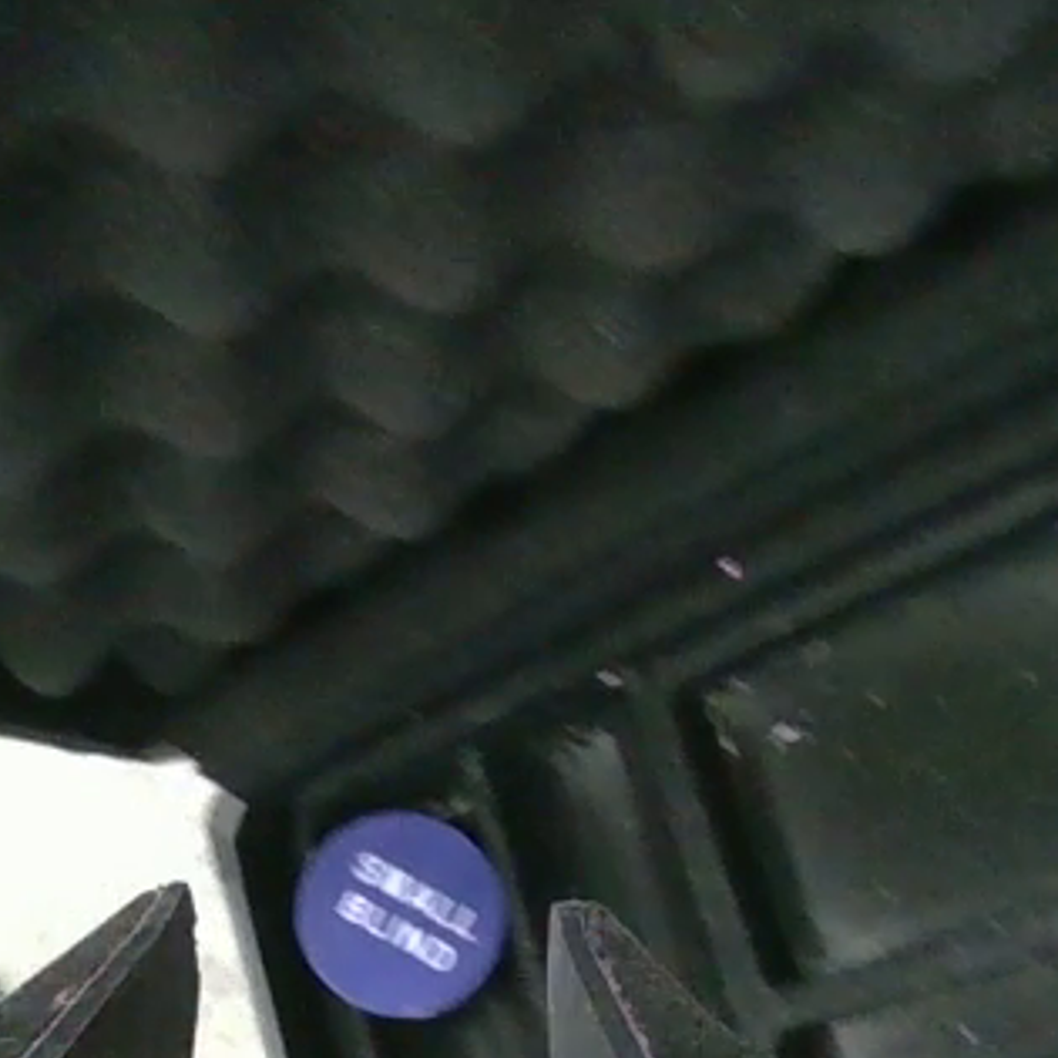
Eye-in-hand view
how wide would u say the blue disc at pixel (401, 891) is
Report lengths in centimeters. Return JSON.
Answer: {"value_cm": 4.9}
